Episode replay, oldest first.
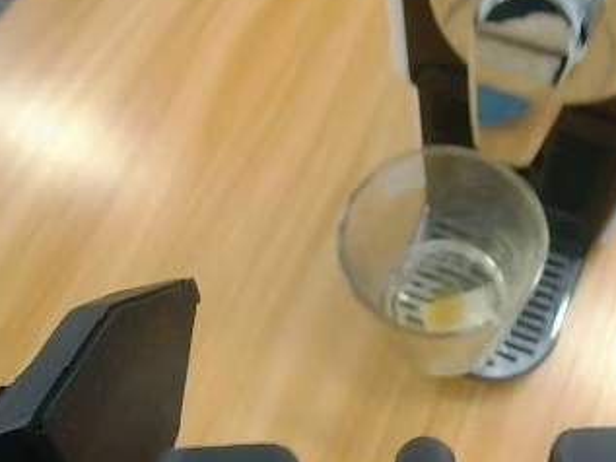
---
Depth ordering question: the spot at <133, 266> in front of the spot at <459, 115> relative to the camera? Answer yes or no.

No

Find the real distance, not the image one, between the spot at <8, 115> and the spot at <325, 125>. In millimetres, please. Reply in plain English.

Roughly 193 mm.

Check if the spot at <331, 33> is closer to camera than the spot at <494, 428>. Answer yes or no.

No

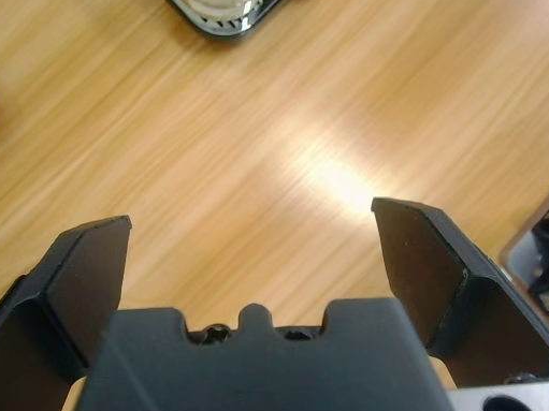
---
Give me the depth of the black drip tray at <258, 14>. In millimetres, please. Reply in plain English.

Looks like 232 mm.

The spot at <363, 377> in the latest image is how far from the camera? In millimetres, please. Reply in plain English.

Estimated at 48 mm.

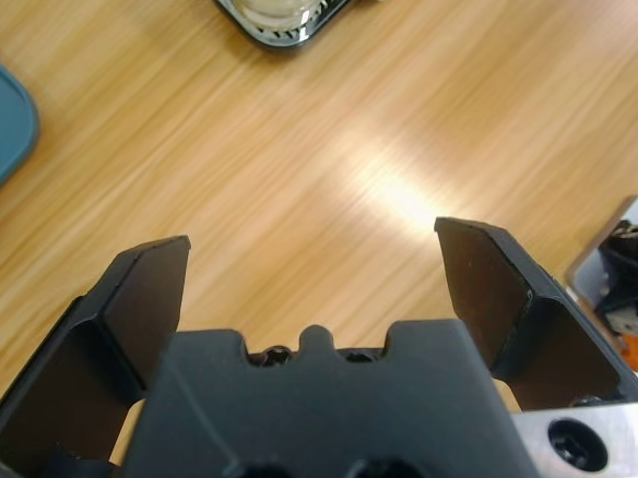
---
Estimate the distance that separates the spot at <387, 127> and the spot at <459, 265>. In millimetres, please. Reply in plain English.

roughly 177 mm

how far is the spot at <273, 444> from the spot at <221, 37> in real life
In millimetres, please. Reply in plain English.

Just about 262 mm.

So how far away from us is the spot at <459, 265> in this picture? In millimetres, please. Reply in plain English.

Roughly 110 mm.

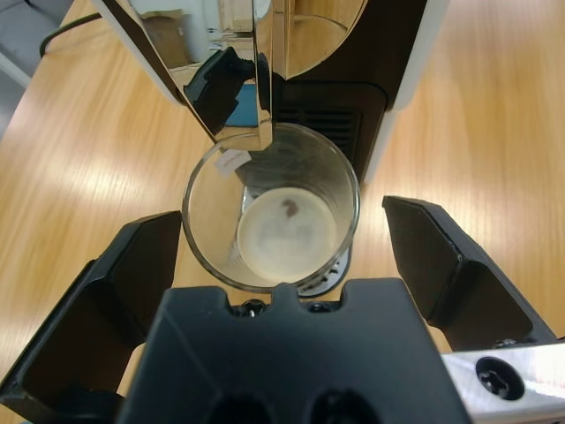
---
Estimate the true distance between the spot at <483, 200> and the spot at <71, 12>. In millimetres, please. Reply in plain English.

It comes to 534 mm.

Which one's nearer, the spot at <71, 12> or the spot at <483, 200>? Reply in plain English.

Should be the spot at <483, 200>.

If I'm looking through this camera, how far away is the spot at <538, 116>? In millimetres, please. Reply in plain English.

It's roughly 206 mm from the lens.

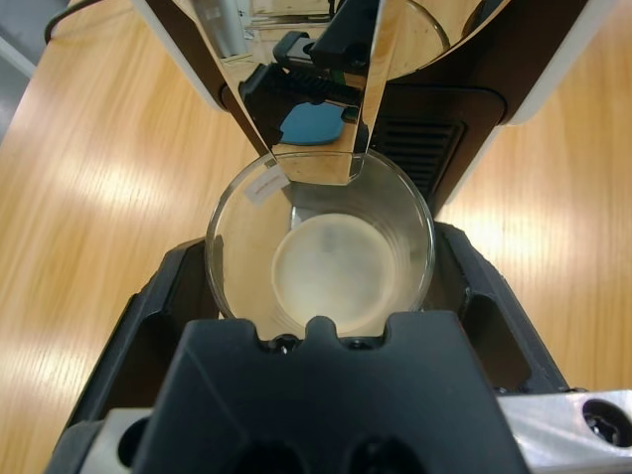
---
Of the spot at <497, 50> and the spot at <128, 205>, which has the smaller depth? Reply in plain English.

The spot at <497, 50> is nearer.

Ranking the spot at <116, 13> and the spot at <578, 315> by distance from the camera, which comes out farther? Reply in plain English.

The spot at <116, 13>, by depth.

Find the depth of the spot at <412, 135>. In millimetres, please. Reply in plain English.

The depth is 98 mm.

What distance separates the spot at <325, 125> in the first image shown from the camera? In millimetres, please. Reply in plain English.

357 mm.

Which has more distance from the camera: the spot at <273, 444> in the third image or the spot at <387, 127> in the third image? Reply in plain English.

Farther: the spot at <387, 127> in the third image

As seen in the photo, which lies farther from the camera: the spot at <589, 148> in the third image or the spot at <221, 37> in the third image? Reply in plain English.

It's the spot at <589, 148> in the third image.

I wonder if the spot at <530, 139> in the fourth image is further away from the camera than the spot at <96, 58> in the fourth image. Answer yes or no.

No

